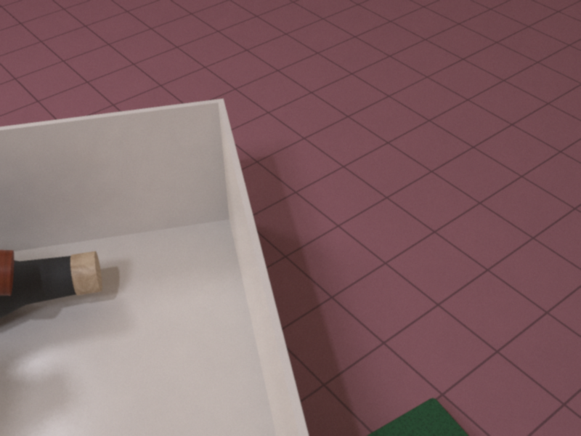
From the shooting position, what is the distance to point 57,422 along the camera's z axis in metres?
0.493

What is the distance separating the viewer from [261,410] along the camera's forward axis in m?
0.497

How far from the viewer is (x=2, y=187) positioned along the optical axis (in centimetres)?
56.7

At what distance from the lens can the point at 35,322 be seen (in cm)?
55.6

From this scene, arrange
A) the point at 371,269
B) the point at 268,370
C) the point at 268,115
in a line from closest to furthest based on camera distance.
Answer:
1. the point at 268,370
2. the point at 371,269
3. the point at 268,115

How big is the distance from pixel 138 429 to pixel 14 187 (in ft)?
0.691

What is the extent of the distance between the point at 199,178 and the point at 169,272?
0.255ft

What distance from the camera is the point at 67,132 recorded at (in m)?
0.547

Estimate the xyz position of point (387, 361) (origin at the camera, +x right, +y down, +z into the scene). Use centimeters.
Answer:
(6.8, 10.1, 52.8)

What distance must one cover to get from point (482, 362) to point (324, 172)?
23.6 centimetres

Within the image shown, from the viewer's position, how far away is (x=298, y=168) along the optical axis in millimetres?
689

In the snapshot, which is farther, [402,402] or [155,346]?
[155,346]

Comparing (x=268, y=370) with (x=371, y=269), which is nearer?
(x=268, y=370)

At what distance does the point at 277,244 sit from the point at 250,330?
0.093 meters

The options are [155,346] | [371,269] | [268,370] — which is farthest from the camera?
[371,269]

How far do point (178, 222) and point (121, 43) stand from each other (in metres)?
0.326

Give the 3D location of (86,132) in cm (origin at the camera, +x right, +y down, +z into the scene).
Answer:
(-14.9, -6.2, 55.0)

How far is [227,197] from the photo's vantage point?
613 mm

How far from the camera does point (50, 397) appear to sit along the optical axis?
0.507 metres

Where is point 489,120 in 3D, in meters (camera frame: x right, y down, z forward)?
(0.196, -0.095, 0.739)

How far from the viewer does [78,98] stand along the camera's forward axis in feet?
2.559

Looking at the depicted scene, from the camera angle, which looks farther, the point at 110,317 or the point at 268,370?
the point at 110,317

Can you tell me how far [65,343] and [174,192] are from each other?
14.5 cm
